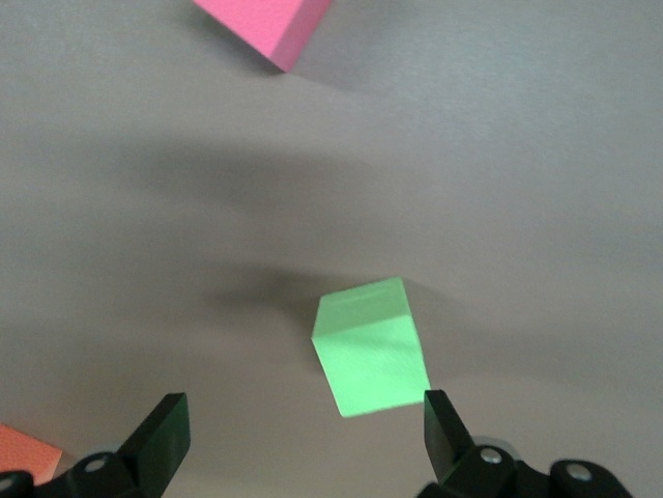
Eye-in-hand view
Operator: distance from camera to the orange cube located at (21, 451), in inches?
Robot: About 13.5 inches.
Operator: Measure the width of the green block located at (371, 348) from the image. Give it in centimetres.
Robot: About 5.7 centimetres.
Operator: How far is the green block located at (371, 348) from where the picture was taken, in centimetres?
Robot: About 22.4 centimetres.
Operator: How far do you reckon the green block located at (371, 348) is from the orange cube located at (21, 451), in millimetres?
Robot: About 335 millimetres.
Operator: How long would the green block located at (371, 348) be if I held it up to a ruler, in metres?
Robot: About 0.083 metres.
